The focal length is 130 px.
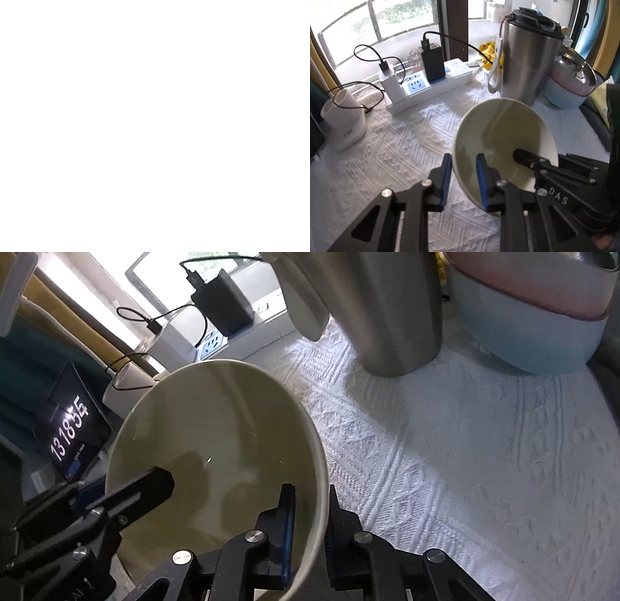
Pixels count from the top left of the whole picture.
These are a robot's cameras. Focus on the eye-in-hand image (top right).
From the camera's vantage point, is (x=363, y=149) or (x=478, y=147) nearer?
(x=478, y=147)

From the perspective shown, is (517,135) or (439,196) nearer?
(439,196)

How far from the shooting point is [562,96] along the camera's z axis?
0.613 ft

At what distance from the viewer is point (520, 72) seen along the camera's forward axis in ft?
0.561

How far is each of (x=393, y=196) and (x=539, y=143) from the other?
0.526ft

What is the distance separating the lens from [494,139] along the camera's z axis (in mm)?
173

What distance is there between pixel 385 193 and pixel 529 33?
0.200 metres

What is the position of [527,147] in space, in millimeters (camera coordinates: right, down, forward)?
(82, 27, 158)

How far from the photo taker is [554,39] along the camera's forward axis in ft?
0.359

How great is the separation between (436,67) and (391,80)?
0.275 feet

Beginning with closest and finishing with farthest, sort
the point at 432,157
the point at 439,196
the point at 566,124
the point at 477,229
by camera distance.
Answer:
1. the point at 439,196
2. the point at 477,229
3. the point at 432,157
4. the point at 566,124

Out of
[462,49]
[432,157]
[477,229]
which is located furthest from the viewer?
[462,49]

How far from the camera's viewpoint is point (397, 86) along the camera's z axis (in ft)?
0.641

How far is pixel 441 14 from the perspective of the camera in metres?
0.273

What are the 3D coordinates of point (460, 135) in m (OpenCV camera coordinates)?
(-0.005, 0.009, 0.134)

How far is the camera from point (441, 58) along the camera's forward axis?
209 mm

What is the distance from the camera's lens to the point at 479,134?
0.541 feet

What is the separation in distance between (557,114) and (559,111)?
1.1 centimetres

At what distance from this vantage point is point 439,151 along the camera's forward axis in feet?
0.636

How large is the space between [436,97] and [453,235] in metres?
0.236

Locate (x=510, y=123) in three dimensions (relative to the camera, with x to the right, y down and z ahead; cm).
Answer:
(5.8, -0.2, 16.2)

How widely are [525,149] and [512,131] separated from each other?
29mm

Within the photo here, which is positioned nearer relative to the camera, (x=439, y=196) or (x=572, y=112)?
(x=439, y=196)
